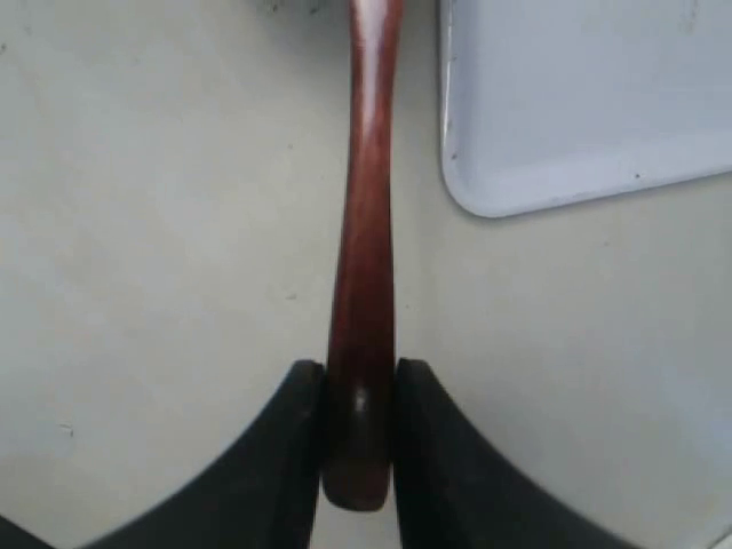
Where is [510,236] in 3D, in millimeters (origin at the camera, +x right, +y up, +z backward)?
(73, 7, -282)

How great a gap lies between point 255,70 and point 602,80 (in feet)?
0.497

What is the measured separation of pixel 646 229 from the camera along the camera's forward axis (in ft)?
1.001

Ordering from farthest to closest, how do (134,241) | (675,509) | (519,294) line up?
(675,509), (519,294), (134,241)

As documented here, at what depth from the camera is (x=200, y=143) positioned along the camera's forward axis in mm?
219

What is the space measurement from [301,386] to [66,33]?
0.158m

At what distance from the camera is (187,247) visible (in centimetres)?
23.8

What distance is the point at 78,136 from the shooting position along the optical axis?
20.6 centimetres

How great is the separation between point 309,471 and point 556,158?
0.215m

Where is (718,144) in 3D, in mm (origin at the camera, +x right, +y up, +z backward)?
(177, 53, -284)

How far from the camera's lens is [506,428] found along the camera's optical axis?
0.352m

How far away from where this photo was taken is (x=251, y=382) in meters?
0.281

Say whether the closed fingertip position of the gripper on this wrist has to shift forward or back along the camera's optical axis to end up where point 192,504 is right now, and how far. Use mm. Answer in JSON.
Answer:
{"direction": "back", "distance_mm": 53}

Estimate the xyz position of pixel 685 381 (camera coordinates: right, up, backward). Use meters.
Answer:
(0.215, -0.087, -0.381)

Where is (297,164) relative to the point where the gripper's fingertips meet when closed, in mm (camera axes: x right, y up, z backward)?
(-27, 68, -113)

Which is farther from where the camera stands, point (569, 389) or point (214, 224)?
point (569, 389)

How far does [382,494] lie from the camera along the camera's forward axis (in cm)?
10.7

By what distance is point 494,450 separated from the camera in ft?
0.276

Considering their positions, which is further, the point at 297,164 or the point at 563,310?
the point at 563,310

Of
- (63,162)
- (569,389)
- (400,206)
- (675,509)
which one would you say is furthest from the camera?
(675,509)

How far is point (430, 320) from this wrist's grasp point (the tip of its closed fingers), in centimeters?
17.7

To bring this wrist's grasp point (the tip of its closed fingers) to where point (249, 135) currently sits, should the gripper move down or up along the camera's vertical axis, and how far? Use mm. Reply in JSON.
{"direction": "up", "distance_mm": 77}

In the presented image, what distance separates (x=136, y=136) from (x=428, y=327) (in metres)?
0.167

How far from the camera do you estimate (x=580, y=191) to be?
270 millimetres

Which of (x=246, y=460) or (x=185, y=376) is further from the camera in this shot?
(x=185, y=376)

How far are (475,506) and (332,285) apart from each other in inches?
7.92

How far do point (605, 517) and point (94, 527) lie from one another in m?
0.360
